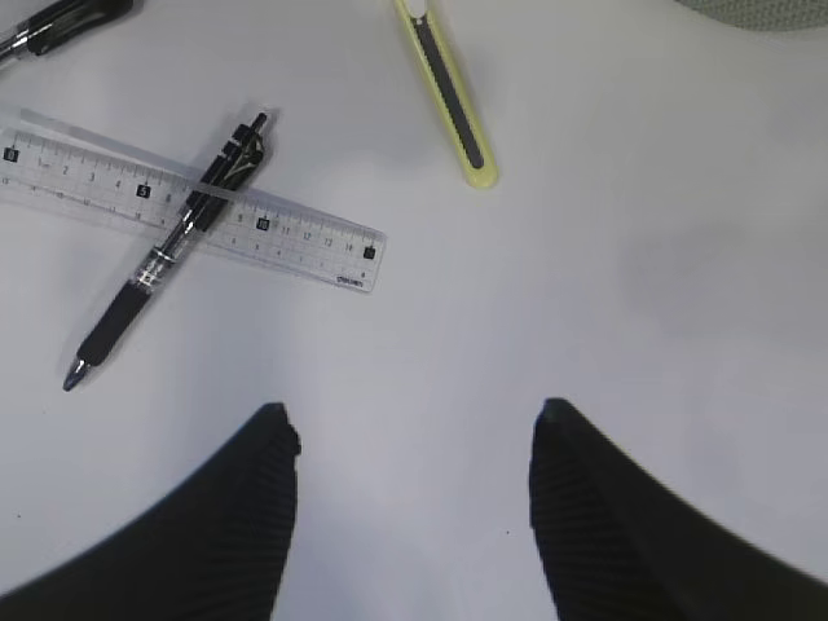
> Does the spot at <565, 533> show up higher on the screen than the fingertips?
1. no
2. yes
1.
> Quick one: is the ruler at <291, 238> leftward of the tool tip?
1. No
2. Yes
2.
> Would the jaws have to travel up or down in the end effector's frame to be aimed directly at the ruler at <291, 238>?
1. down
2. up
1.
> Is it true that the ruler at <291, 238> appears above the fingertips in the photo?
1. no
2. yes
2.
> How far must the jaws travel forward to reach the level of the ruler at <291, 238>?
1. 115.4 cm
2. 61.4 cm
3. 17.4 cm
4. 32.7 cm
3.
